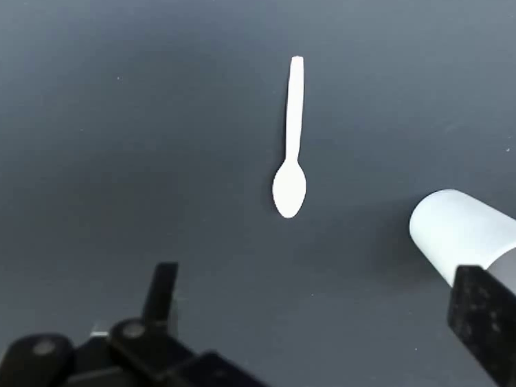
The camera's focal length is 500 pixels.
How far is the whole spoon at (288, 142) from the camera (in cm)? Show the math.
Real size ≈ 13.4 cm
Edges: (288, 76), (288, 218)
Apparent size = 218 − 76 = 142 px
Depth = focal length × real size / apparent size = 500 × 13.4 / 142 = 47.2 cm
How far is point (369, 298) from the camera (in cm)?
55.7
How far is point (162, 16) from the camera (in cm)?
40.8
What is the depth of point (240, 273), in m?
0.521
